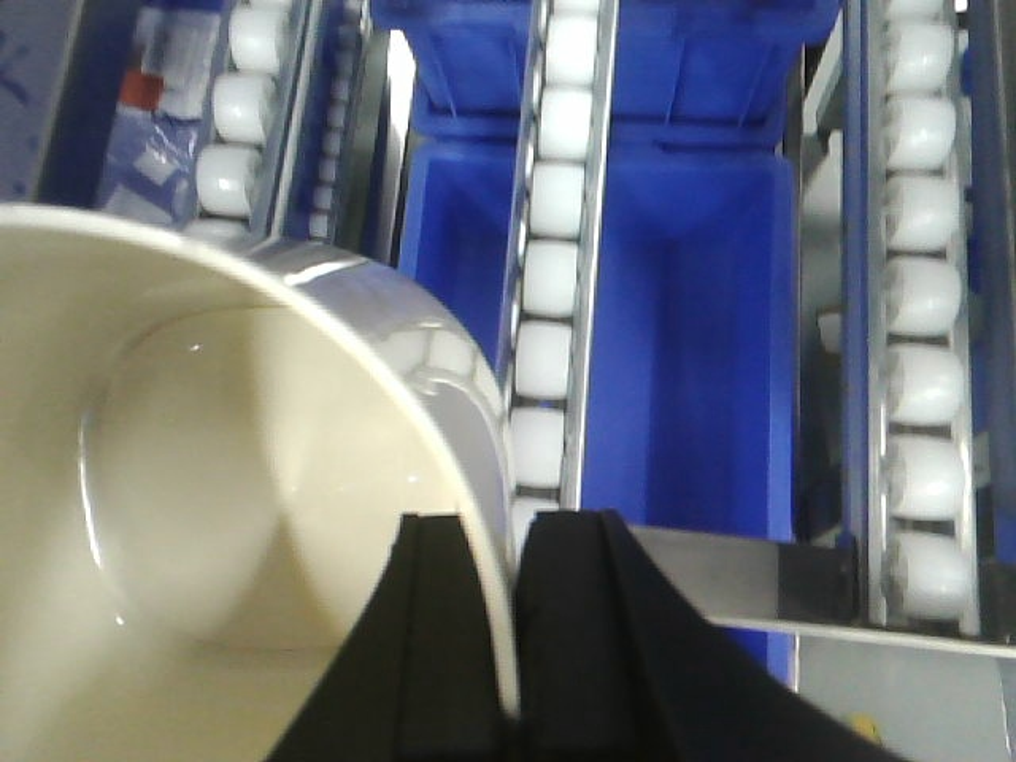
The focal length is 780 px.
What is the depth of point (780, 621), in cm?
31.6
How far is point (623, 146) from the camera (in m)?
0.750
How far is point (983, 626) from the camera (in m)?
0.303
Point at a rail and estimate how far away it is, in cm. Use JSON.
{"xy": [746, 580], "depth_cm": 33.2}
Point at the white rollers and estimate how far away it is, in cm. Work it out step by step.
Location: (548, 286)
Edges: (548, 243), (548, 316)
Size in the image = 316 - 243 = 73 px
Physical size ≈ 3.2 cm
Distance = focal length × physical size / size in the image = 780 × 3.2 / 73 = 34.2 cm
